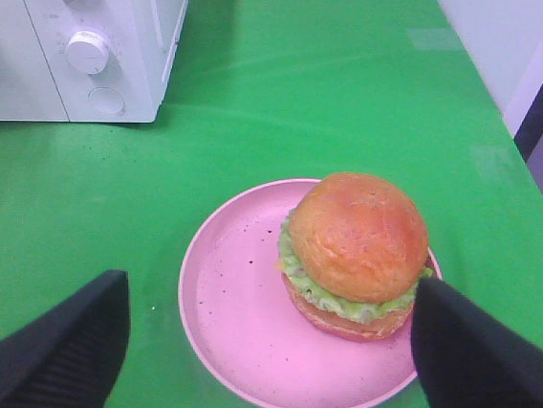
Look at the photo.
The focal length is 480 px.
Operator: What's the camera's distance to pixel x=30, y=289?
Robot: Depth: 16.1 inches.
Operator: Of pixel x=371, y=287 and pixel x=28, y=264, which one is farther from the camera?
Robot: My answer is pixel x=28, y=264.
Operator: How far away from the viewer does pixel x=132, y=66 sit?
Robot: Approximately 18.5 inches.
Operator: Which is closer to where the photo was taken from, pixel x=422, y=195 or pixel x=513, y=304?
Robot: Pixel x=513, y=304 is in front.
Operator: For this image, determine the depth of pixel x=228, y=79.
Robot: I'd say 23.6 inches.
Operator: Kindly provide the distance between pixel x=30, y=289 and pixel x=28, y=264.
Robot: About 1.0 inches, straight-line.
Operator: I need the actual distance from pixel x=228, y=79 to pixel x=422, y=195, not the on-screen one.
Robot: Around 11.1 inches, point to point.
